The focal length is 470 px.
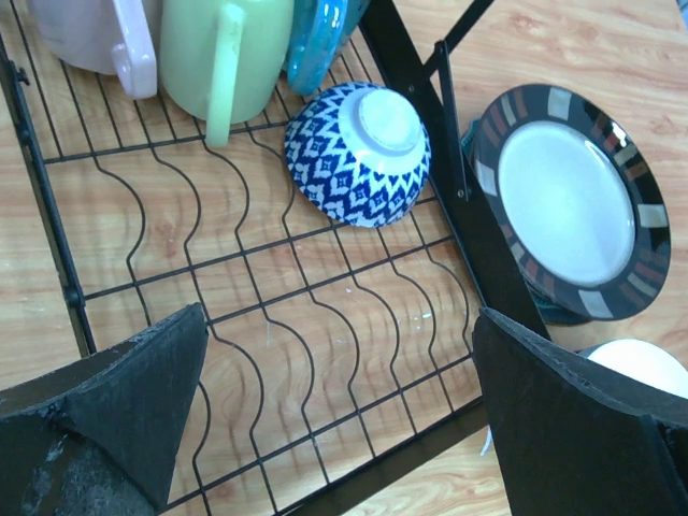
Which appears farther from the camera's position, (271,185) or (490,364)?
(271,185)

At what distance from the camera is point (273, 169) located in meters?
0.368

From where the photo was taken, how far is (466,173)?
0.358 meters

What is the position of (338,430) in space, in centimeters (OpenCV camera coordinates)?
(-0.4, 12.1, 32.4)

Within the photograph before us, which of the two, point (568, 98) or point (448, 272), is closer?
point (448, 272)

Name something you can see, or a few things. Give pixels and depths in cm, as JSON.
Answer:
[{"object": "tray", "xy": [337, 355], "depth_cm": 34.0}]

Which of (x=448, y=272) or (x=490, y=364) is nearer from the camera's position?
(x=490, y=364)

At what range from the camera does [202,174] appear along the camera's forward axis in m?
0.344

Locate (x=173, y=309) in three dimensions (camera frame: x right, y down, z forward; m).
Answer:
(-0.113, 0.034, 0.307)

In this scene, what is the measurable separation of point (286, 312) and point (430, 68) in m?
0.212

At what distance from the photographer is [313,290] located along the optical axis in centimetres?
34.9

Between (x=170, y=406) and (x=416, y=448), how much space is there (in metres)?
0.251

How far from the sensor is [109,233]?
0.307 meters

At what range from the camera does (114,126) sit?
1.080ft

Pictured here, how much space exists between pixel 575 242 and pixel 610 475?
37.6 cm

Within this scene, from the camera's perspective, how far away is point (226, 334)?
0.315 metres

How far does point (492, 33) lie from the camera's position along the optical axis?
1.737 feet

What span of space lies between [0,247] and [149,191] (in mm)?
95
